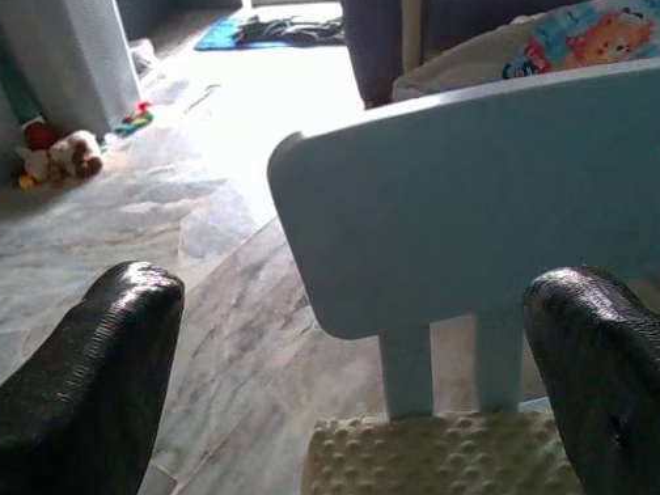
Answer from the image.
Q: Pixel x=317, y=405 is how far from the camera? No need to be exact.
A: approximately 91 cm
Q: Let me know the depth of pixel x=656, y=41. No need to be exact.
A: approximately 111 cm
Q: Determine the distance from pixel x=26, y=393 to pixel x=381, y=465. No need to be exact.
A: approximately 46 cm
